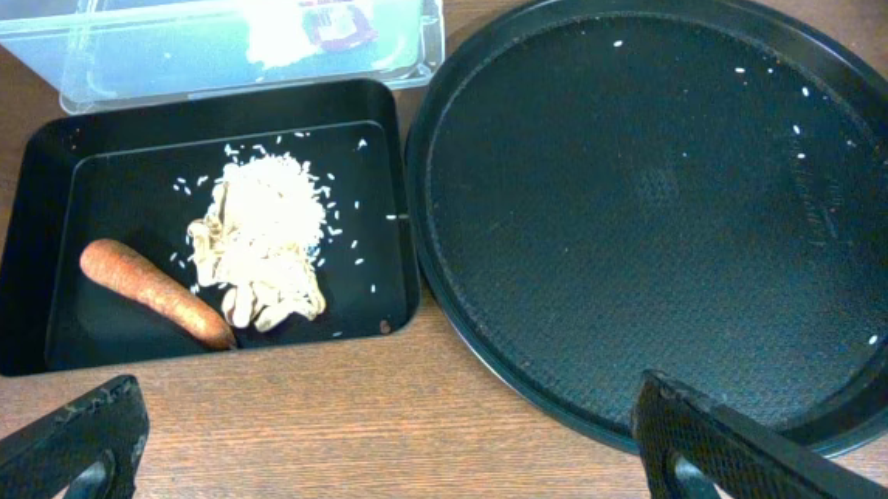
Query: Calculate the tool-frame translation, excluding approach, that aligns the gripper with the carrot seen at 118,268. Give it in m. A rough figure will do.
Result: left 0.18 m, then down 0.10 m
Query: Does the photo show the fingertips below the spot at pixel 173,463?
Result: no
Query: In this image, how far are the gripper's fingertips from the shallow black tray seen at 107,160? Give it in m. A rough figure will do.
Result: 0.38 m
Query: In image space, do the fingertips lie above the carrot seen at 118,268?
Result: no
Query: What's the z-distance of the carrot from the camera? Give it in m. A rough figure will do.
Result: 0.33 m
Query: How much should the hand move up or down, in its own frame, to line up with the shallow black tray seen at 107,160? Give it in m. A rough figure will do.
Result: down 0.06 m
